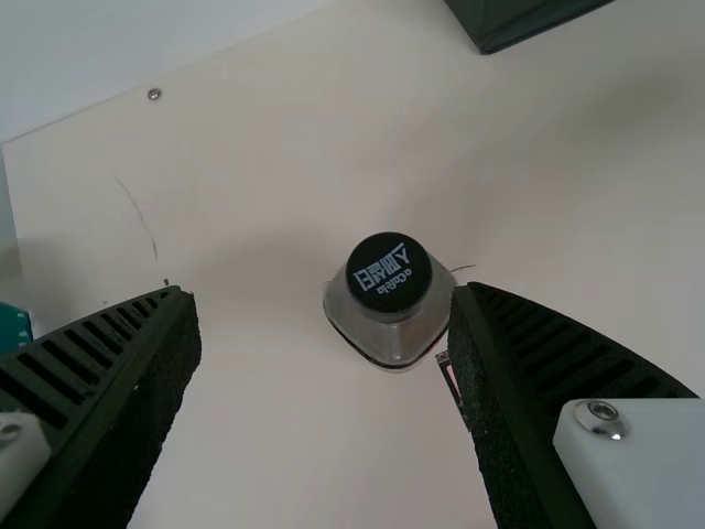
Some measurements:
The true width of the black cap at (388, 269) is 4 cm.
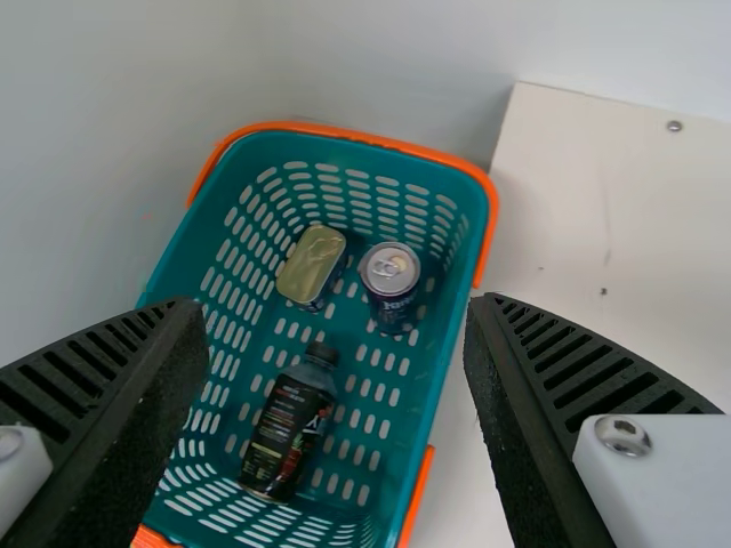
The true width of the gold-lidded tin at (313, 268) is 6 cm.
